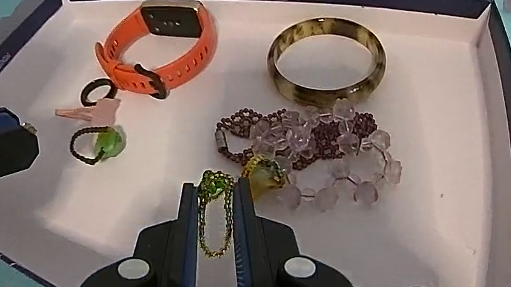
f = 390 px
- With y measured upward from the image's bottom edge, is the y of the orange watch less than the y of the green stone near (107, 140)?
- no
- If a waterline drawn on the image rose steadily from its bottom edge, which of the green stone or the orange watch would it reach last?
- the orange watch
